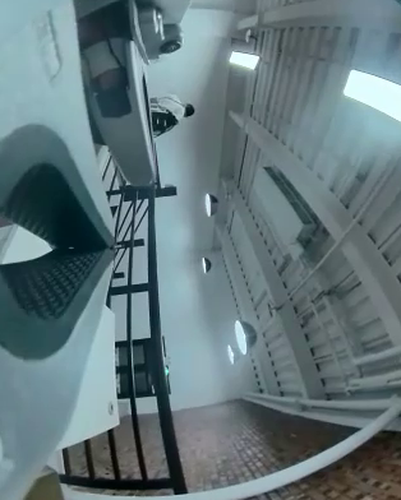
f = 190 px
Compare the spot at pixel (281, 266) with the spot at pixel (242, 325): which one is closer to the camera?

the spot at pixel (242, 325)

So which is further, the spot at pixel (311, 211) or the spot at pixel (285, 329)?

the spot at pixel (285, 329)

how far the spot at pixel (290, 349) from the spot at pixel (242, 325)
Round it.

1.0 m

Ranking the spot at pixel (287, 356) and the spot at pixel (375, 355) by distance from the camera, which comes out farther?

the spot at pixel (287, 356)

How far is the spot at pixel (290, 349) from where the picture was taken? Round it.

2.7 m

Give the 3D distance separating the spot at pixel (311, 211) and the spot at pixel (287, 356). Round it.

3.0 m

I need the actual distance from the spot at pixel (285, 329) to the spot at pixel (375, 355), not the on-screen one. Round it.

1.8 m

